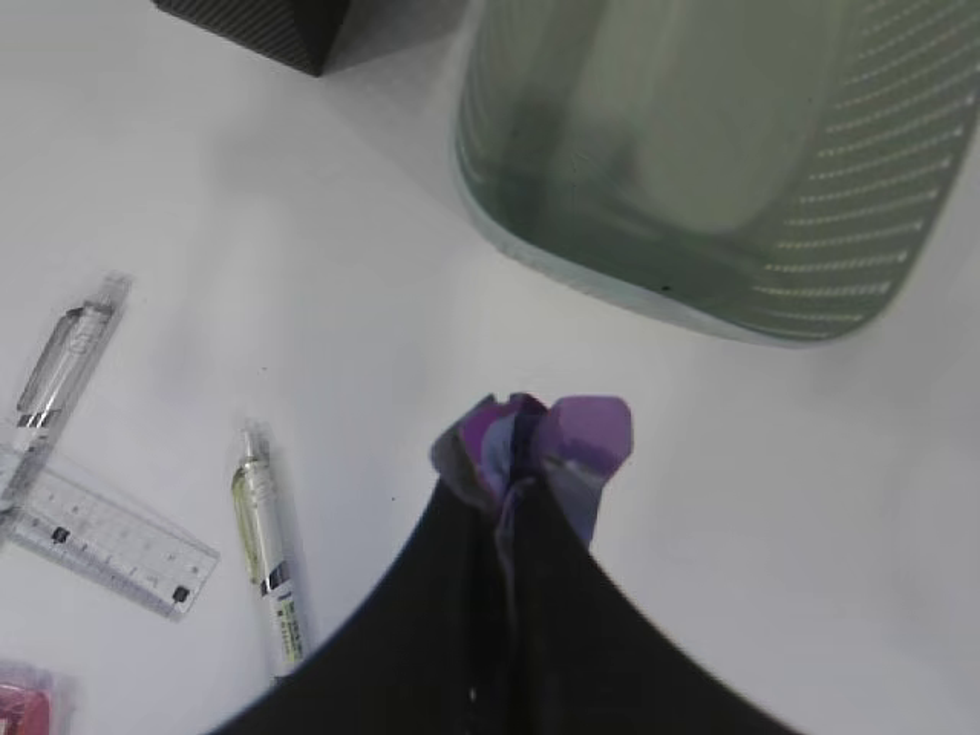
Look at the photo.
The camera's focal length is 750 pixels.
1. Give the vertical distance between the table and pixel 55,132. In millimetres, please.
about 0 mm
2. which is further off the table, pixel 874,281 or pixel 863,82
pixel 874,281
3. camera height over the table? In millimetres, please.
about 309 mm
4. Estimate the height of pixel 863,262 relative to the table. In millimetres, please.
about 67 mm
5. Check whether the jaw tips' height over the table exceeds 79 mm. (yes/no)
yes
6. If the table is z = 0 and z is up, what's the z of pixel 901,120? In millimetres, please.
about 53 mm
